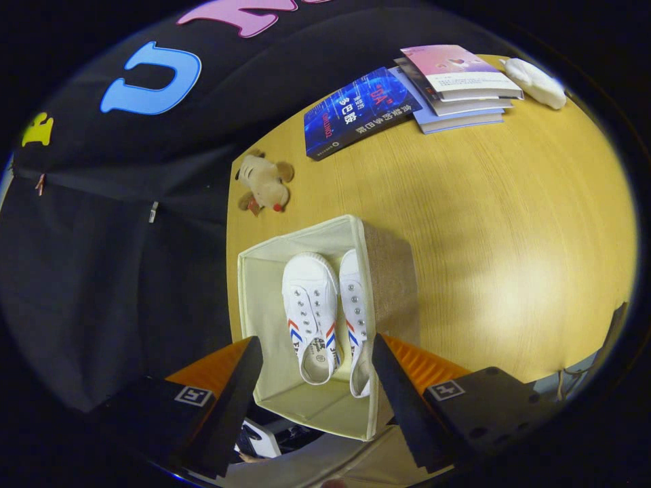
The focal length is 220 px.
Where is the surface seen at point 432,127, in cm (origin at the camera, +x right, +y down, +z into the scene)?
(18.7, -23.3, 30.2)

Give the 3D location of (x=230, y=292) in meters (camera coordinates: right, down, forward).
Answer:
(-0.300, 0.174, 0.645)

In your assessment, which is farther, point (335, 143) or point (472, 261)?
point (335, 143)

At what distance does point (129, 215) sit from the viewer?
728 millimetres

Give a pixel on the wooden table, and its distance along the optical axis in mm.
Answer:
(488, 224), 256 mm

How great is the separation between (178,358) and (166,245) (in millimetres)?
589

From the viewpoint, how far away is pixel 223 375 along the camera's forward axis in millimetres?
85

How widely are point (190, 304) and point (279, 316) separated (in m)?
0.750

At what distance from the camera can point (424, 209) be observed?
1.066ft

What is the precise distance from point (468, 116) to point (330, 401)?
1.826 feet

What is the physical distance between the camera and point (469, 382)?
0.208 ft

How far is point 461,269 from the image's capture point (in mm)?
275

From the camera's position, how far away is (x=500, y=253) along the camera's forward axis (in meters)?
0.239

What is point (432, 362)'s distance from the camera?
9.7 centimetres

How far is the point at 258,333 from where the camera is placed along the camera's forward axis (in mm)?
287

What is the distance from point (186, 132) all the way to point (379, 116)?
69.0 centimetres

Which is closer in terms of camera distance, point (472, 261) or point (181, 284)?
point (472, 261)

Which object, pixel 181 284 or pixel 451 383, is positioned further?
pixel 181 284

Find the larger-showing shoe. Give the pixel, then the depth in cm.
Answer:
(312, 312), 28.2 cm
